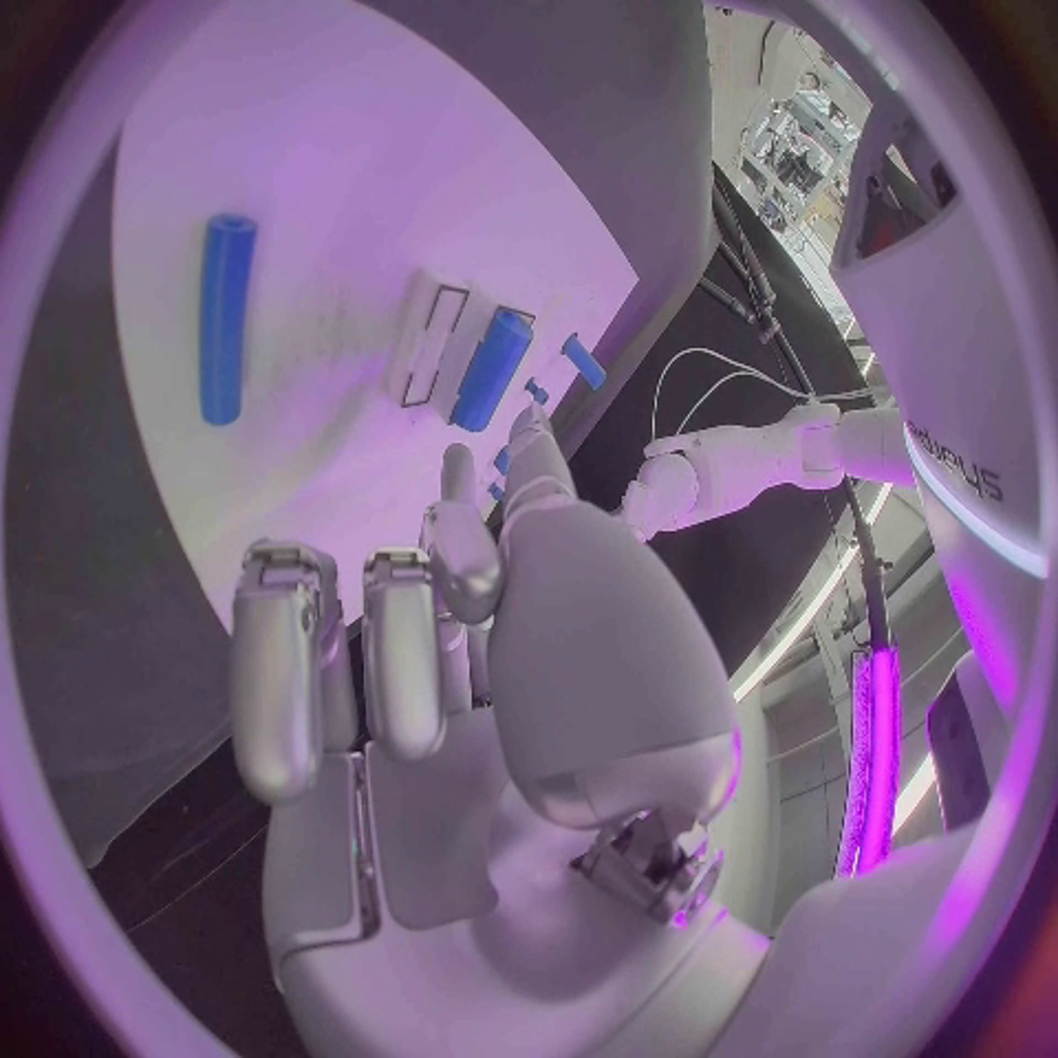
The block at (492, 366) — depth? approx. 155 mm
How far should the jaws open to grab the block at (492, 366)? approx. 23 mm
